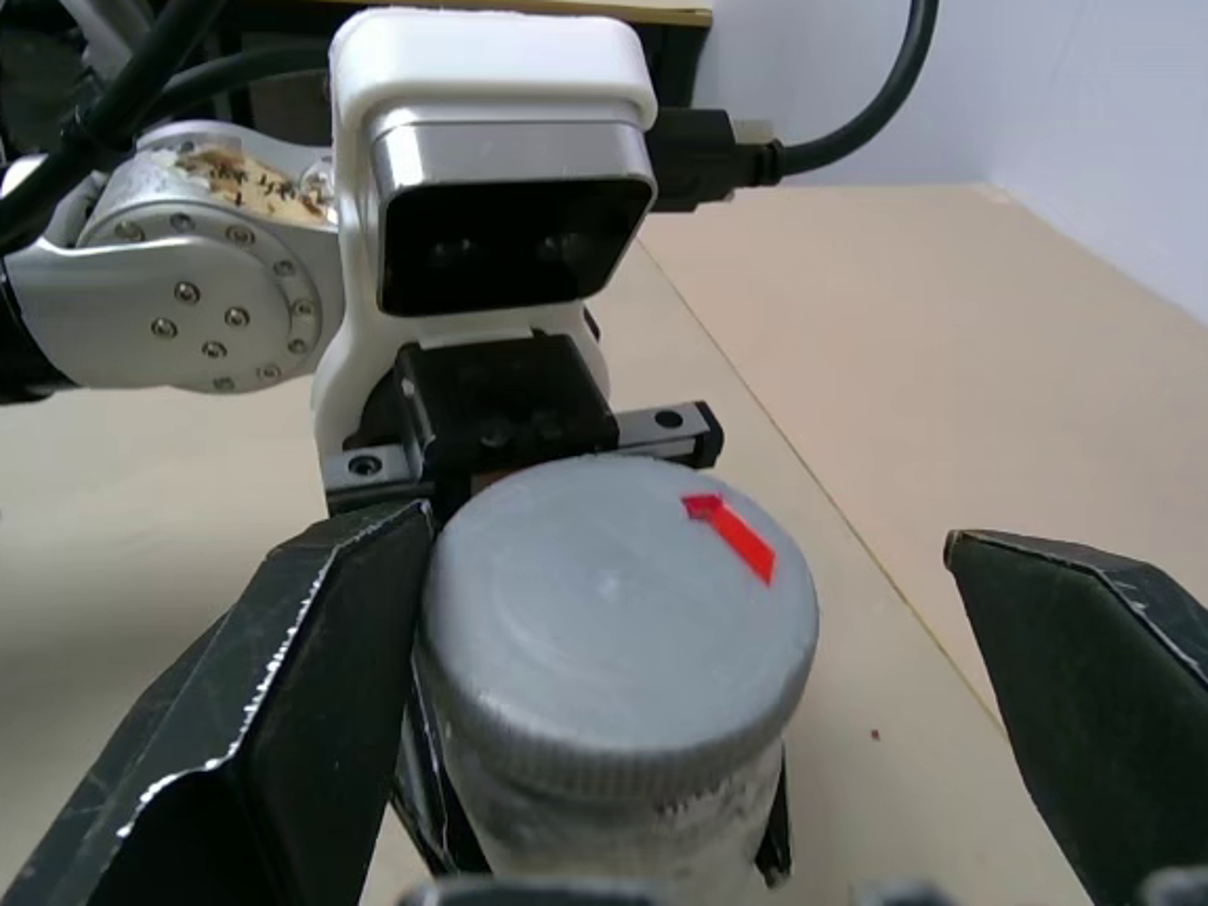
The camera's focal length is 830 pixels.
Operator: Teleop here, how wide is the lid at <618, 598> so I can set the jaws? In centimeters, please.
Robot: It's about 4.5 cm across.
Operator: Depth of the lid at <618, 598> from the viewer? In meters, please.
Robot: Around 0.096 m.
